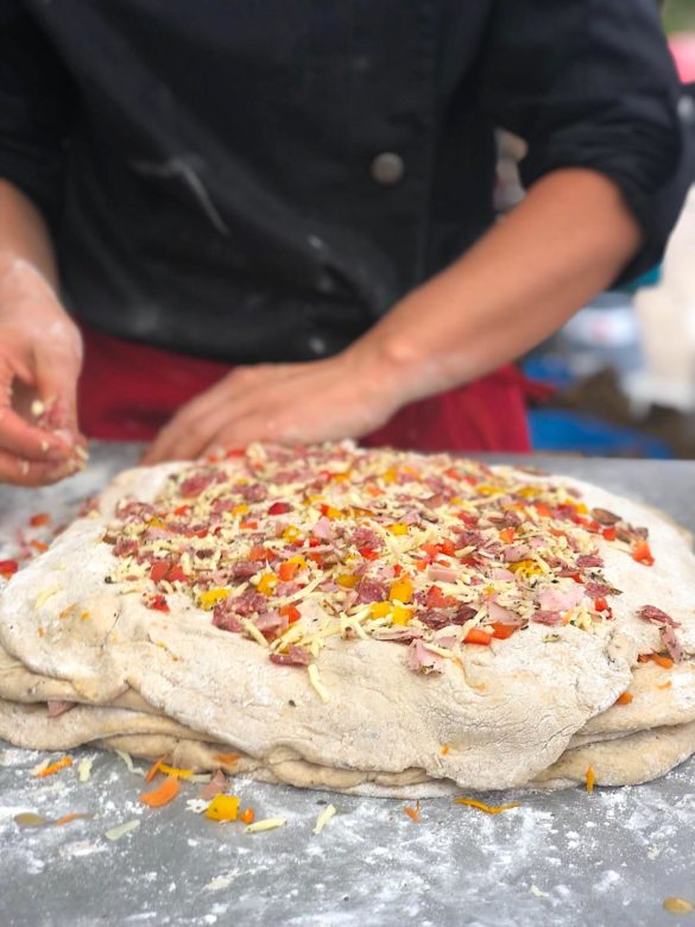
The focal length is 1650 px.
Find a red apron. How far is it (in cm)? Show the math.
Location: (175, 379)
Endpoints: (82, 383), (524, 422)
Apparent size = √((524 − 82)² + (422 − 383)²) = 444 px
Actual size ≈ 38.0 cm
Depth = focal length × actual size / apparent size = 1650 × 38.0 / 444 = 141.2 cm
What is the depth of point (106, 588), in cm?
103.4
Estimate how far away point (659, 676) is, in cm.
99.2
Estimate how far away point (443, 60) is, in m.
1.28
